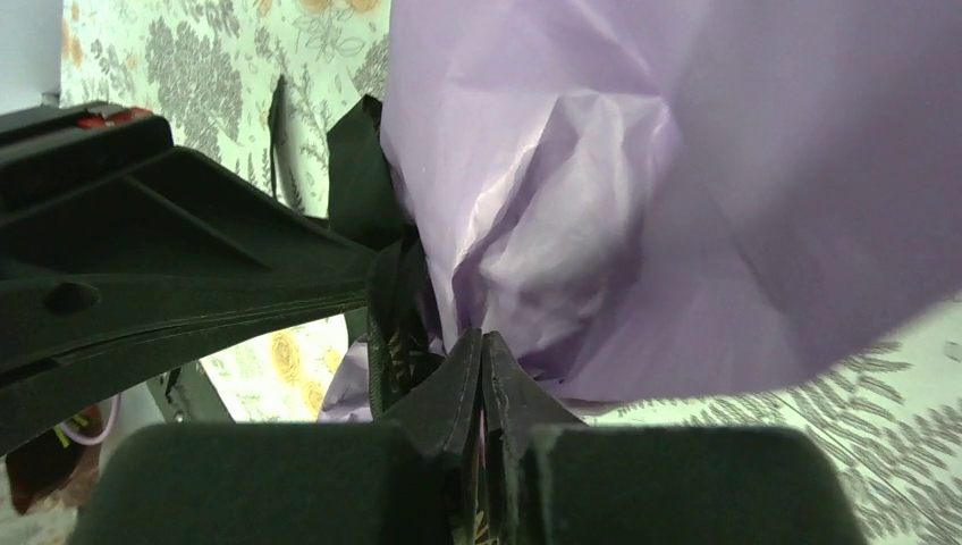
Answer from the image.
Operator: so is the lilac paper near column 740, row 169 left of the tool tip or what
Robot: no
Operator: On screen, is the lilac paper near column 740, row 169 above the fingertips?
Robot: yes
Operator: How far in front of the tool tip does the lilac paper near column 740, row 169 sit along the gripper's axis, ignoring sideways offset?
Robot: 31 mm
